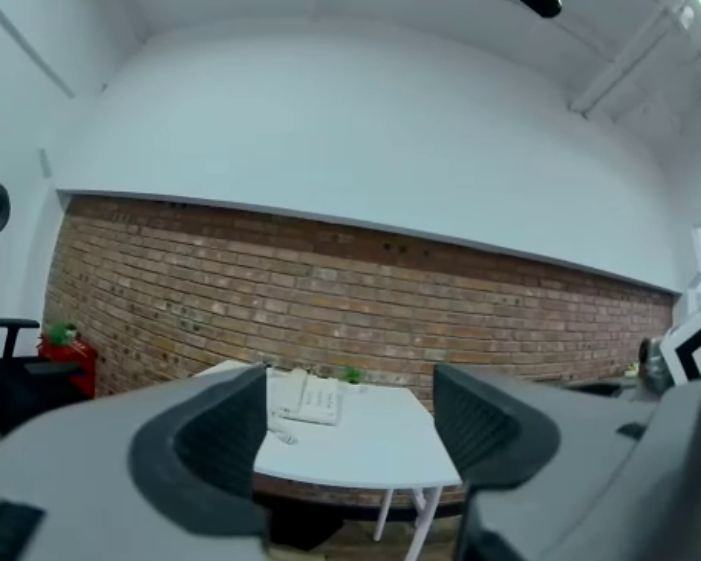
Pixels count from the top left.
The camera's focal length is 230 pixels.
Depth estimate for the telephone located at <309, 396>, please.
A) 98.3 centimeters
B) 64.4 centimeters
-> B)
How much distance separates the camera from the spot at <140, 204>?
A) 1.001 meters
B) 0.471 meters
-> A)
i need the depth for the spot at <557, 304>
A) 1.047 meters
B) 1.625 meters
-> A)
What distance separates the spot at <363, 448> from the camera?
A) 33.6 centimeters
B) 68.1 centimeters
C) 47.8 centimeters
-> C)
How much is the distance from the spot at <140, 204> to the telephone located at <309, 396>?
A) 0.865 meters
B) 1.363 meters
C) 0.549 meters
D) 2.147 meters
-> B)
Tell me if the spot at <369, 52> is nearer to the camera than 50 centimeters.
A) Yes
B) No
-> B)
